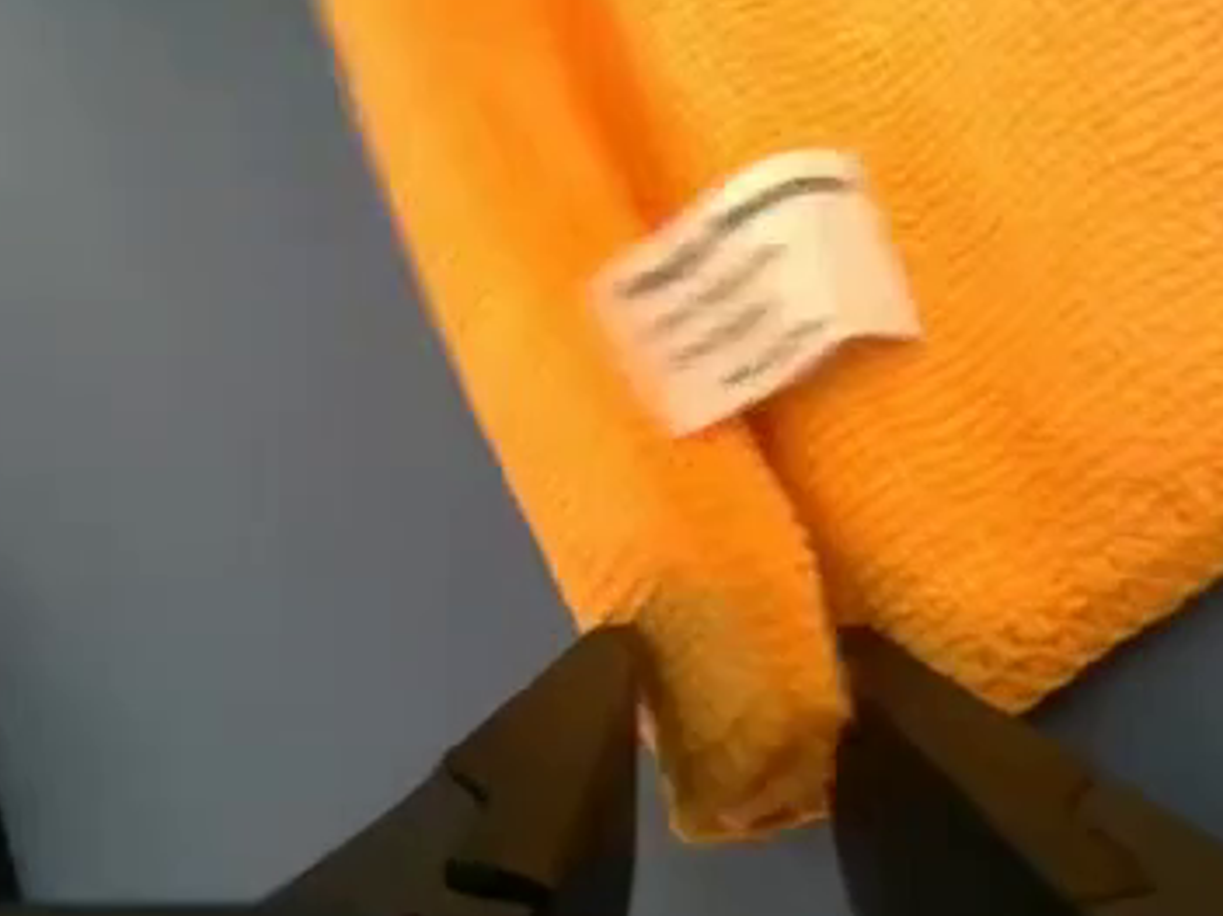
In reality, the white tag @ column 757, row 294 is three centimetres wide.
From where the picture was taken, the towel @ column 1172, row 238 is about ten centimetres away.
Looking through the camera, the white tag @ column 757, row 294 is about eleven centimetres away.
